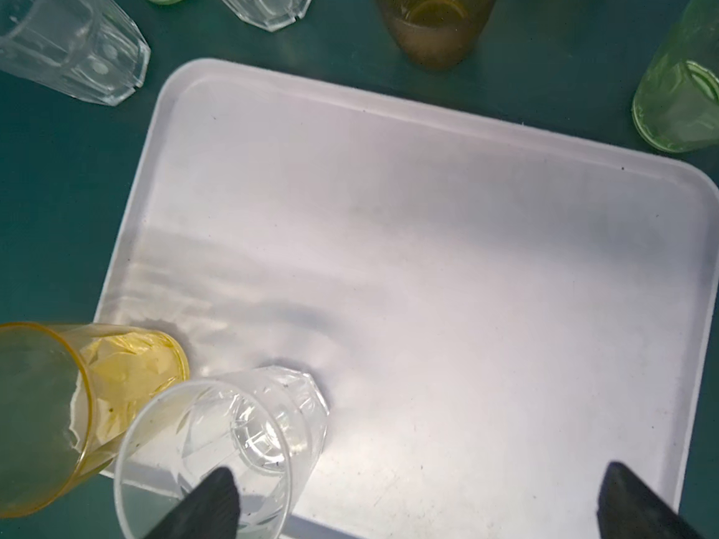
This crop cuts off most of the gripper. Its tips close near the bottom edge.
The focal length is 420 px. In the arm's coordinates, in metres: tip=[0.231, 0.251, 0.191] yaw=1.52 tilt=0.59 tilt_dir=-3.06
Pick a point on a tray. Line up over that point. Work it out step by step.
Tray: at (476, 268)
Going straight down, the gripper lands at: (433, 378)
Error right in the image ≈ 0.028 m
Error up in the image ≈ 0.067 m
Image right, in the arm's axes = (cos(yaw), sin(yaw)) = (cos(1.52), sin(1.52)) = (0.051, 0.999)
Image up, in the arm's axes = (-sin(yaw), cos(yaw)) = (-0.999, 0.051)
Move = error right · image right + error up · image up = 0.028 · (0.051, 0.999) + 0.067 · (-0.999, 0.051) = (-0.066, 0.031) m
New position = tip + move = (0.231, 0.251) + (-0.066, 0.031) = (0.165, 0.282) m
Distance to move = √((-0.066)² + 0.031²) = 0.073 m
Lined up to begin with (within 0.02 m)? 0.073 ≥ 0.02, so no
